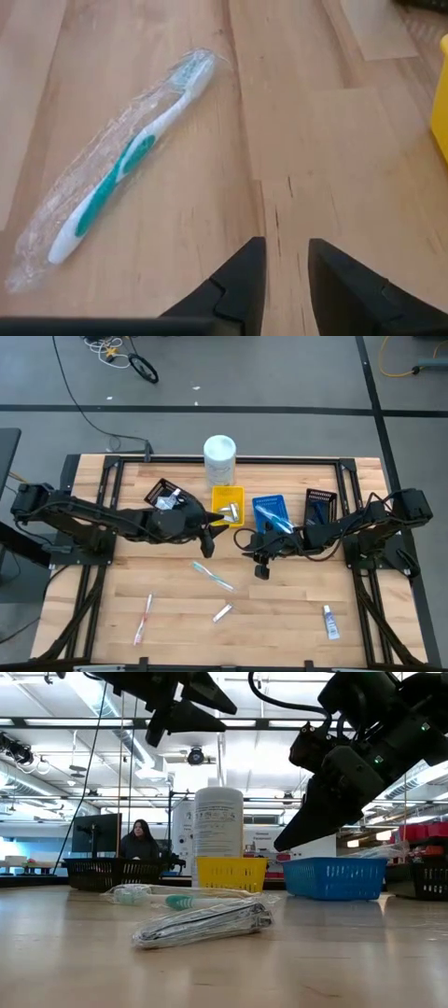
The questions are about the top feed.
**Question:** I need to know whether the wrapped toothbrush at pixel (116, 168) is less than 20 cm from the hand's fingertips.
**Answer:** Yes.

